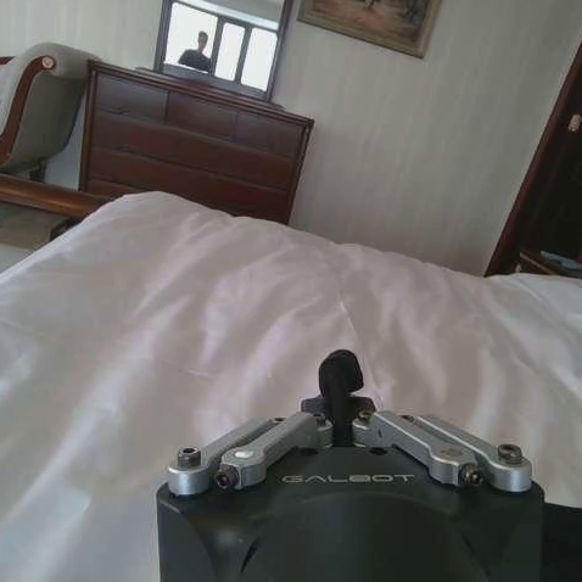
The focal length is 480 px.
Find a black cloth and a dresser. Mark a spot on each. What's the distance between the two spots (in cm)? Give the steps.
Black cloth: pixel (192, 59), depth ≈ 280.6 cm
Dresser: pixel (217, 149), depth ≈ 257.6 cm
Gap in the image plane ≈ 63.2 cm
Depth gap = 280.6 - 257.6 = 23.0 cm
Distance = √(gap in the image plane² + depth gap²) = √(63.2² + 23.0²) = 67.3 cm
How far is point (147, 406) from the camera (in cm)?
44.7
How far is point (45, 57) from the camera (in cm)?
211.5
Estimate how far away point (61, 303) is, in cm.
56.0
